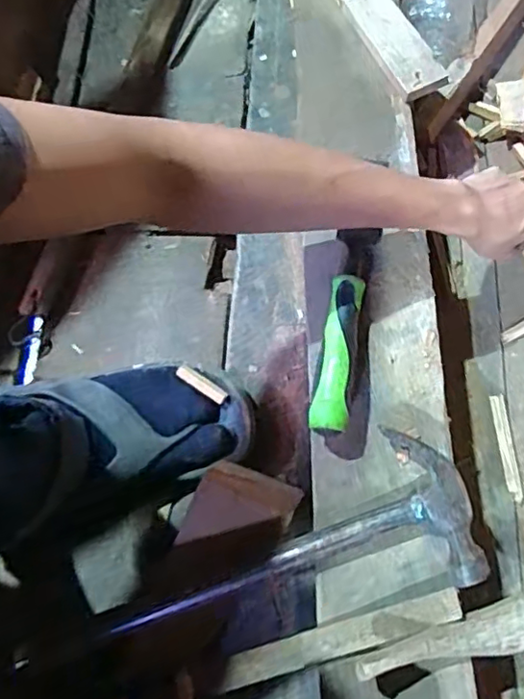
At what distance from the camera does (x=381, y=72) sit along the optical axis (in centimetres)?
51.8

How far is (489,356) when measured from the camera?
22.21 inches

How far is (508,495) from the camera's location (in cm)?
54.2

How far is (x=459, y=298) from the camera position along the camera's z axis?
1.904 ft

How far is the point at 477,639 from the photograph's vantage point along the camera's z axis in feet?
1.47

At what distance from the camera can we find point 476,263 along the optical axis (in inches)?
22.75

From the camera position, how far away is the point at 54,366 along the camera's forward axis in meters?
0.64

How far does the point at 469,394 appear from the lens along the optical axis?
1.866 ft

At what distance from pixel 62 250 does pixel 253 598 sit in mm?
379

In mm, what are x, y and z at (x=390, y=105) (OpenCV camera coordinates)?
(134, -254, 534)

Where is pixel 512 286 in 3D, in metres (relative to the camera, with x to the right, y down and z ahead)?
(0.272, -0.070, 0.564)

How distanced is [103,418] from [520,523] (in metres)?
0.39

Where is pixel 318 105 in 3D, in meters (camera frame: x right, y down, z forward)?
(0.059, -0.251, 0.540)

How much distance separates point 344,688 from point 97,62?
68.7cm

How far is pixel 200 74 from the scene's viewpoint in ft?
2.17

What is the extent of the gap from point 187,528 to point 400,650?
0.601 feet

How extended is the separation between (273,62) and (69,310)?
358 millimetres

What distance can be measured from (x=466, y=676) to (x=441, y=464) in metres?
0.15
